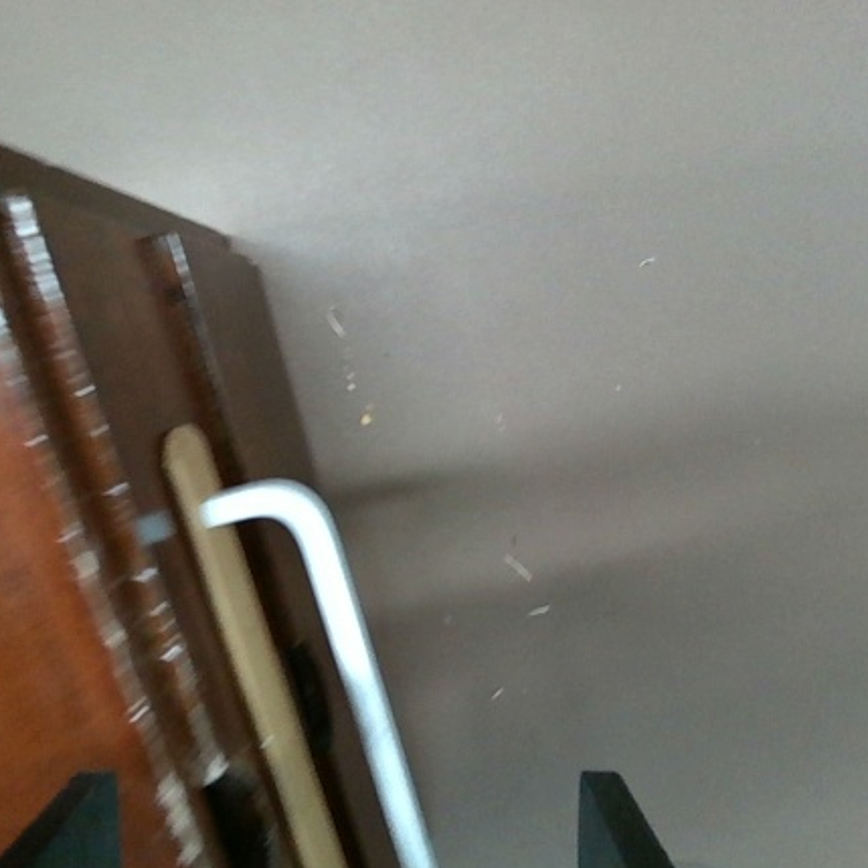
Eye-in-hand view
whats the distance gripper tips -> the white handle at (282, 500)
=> ~8.1 centimetres
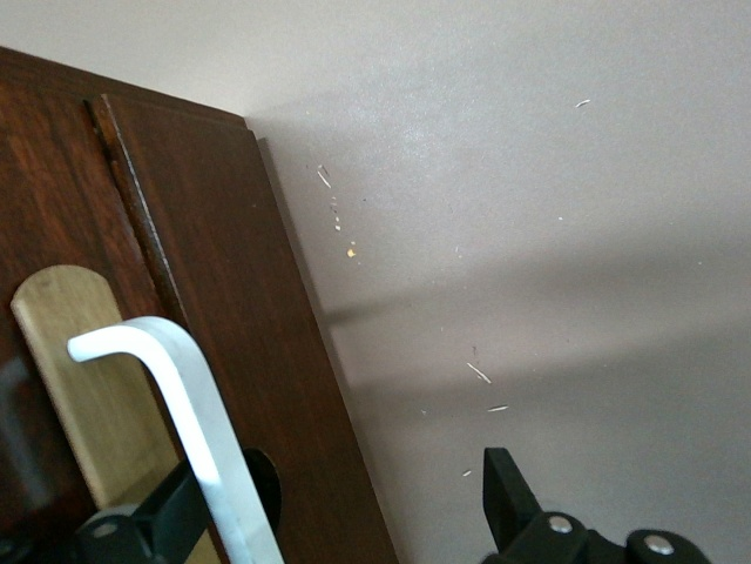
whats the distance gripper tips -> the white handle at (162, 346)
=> ~7.9 centimetres
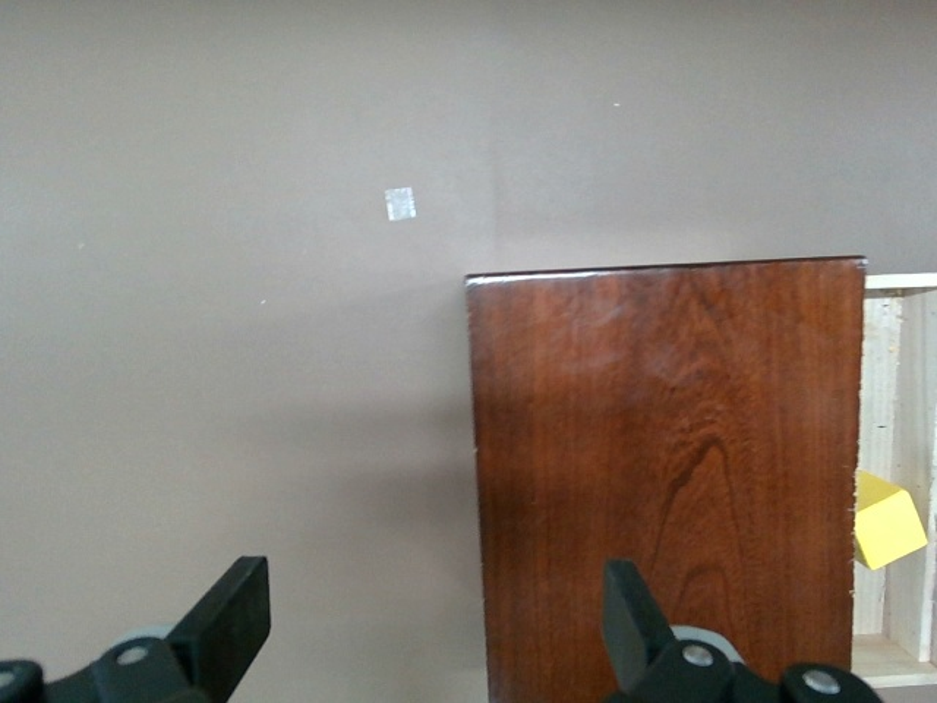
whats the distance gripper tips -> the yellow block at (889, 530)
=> ~42.5 centimetres
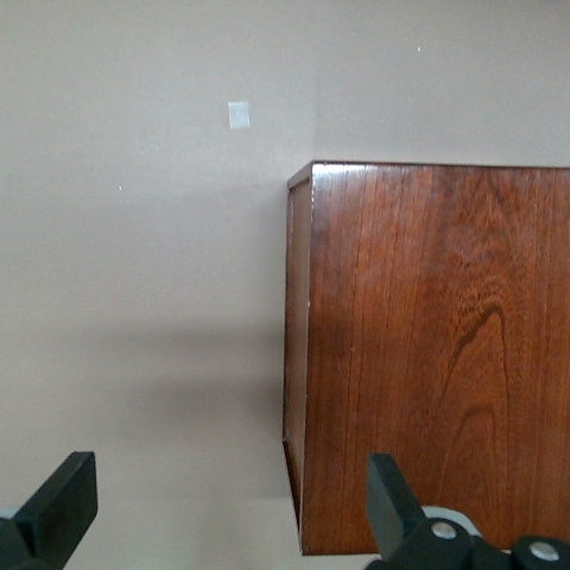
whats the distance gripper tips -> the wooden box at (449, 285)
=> ~27.6 centimetres
